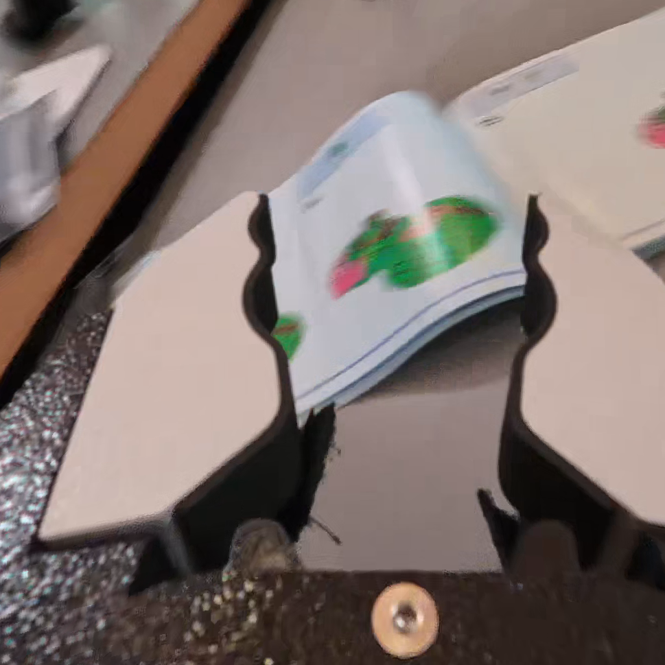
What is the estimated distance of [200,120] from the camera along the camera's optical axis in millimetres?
364

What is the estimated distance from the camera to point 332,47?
34.7cm

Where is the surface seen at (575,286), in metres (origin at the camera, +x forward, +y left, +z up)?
(0.091, -0.043, 0.009)

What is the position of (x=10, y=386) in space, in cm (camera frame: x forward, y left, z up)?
(29.5, 15.1, -2.0)

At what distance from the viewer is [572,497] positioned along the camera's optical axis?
6.8 centimetres

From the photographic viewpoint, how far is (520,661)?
5.1 cm

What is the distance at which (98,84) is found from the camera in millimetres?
335

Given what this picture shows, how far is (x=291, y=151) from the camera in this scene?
0.305 metres

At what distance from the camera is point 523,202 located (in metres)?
0.214

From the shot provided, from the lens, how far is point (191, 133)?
14.13 inches

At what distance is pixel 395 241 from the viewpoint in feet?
0.707

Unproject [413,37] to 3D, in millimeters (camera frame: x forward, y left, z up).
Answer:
(315, -51, 187)
